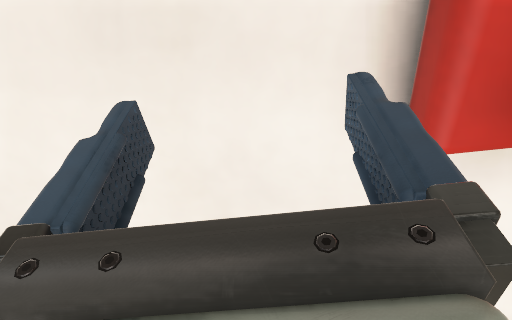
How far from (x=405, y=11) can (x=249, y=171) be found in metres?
0.21

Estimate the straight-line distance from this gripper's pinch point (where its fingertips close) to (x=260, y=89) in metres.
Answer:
0.15

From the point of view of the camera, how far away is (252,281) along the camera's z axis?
5.7cm

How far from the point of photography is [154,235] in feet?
0.22

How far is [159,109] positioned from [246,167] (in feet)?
0.36

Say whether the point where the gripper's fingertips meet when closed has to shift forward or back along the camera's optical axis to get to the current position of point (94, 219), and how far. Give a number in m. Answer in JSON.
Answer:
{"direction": "back", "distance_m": 0.048}

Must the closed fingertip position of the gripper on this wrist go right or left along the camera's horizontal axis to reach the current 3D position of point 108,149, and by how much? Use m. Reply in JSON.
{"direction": "left", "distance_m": 0.048}

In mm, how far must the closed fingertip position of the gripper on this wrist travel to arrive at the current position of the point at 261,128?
169

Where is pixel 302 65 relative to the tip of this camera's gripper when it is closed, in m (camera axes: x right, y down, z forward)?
(0.046, -0.061, 0.128)

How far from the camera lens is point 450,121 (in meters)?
0.25

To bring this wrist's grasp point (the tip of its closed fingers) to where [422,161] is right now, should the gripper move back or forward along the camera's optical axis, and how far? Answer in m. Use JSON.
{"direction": "back", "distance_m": 0.063}

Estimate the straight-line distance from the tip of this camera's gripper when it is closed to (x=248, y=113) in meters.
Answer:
0.16

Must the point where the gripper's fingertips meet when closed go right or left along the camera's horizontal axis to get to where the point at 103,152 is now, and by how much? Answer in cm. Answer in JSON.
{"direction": "left", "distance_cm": 4.9}

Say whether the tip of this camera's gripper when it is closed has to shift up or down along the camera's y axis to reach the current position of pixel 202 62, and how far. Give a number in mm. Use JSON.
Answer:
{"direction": "up", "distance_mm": 63}

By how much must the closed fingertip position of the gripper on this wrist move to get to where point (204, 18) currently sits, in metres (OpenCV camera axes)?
(-0.035, -0.091, 0.104)

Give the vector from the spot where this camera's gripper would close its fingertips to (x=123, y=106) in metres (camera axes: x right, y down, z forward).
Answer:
(-0.053, -0.002, -0.011)

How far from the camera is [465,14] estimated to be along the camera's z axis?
204mm

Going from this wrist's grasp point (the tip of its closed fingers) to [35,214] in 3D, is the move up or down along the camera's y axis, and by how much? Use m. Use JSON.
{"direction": "down", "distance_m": 0.038}

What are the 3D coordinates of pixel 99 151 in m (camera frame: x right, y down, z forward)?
(-0.057, -0.003, 0.116)

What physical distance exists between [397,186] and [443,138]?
0.21 m
